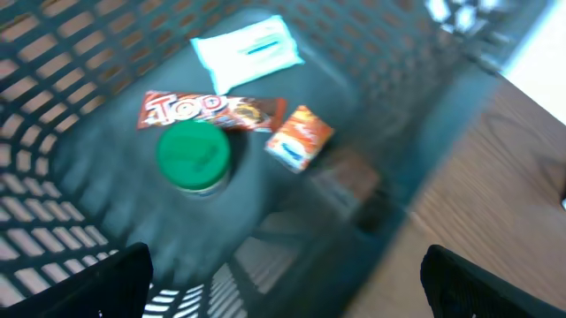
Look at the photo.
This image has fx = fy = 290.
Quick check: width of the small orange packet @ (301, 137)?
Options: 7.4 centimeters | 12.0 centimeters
7.4 centimeters
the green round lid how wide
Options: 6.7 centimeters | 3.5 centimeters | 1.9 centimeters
6.7 centimeters
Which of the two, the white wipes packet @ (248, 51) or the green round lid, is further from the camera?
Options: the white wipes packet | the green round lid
the white wipes packet
